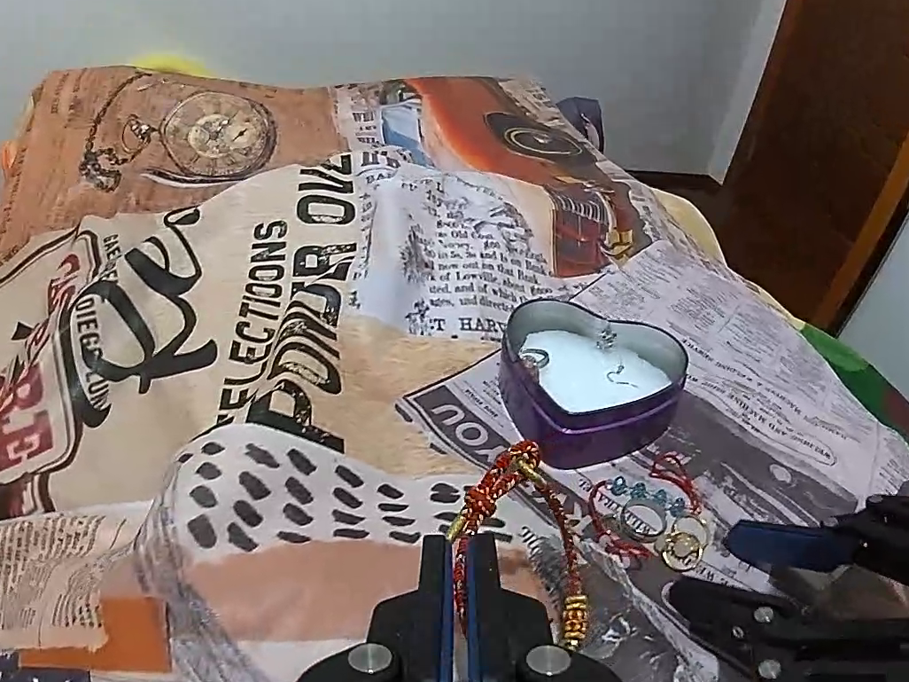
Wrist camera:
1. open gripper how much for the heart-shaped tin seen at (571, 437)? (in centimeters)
I'd put it at 9.2 cm.
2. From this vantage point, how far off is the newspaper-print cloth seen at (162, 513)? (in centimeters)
The newspaper-print cloth seen at (162, 513) sits about 15.8 cm away.
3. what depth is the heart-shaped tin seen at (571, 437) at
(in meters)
Roughly 0.244 m from the viewpoint.
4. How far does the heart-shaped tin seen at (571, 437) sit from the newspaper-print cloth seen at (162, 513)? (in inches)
Roughly 6.8 in in a straight line.
